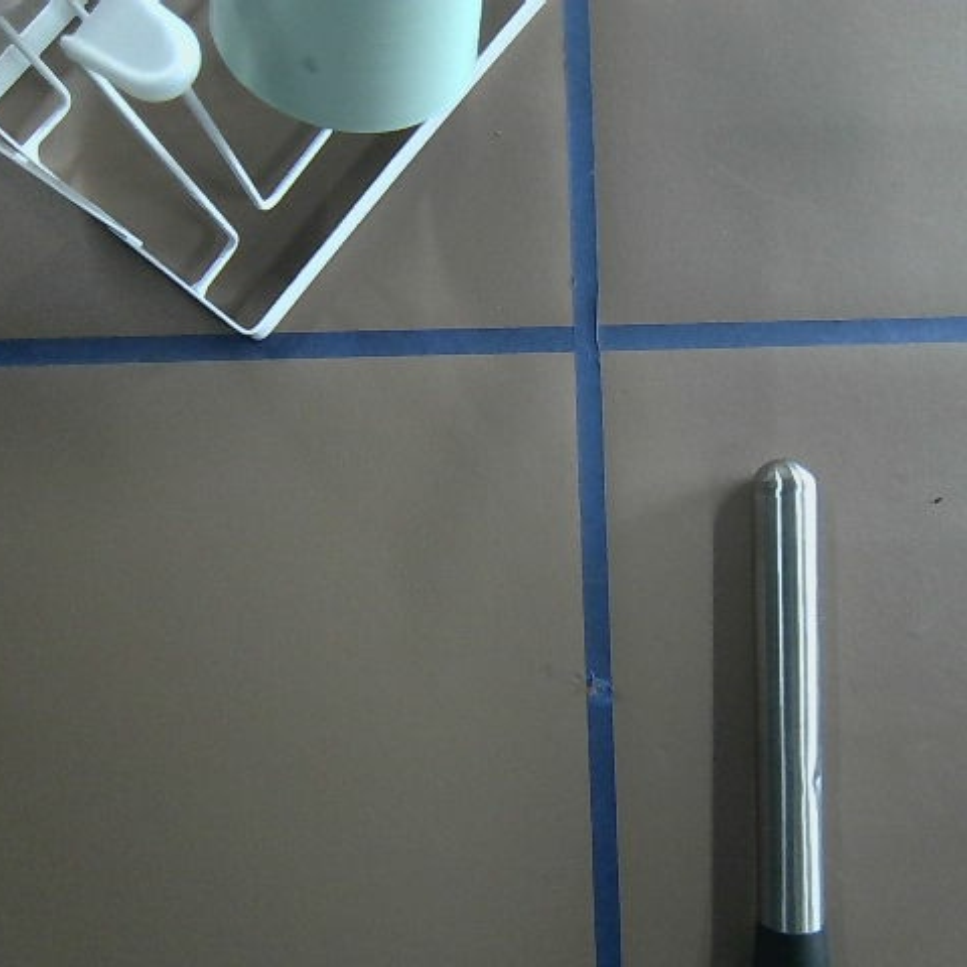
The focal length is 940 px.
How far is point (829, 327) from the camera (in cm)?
36.4
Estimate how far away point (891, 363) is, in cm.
36.5
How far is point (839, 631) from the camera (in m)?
0.364
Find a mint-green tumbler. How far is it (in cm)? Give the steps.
Pixel: (343, 65)
Endpoints: (228, 66), (474, 66)
Size in the image = 474 - 228 = 246 px
True size ≈ 6.7 cm
Distance = focal length × true size / size in the image = 940 × 6.7 / 246 = 25.6 cm
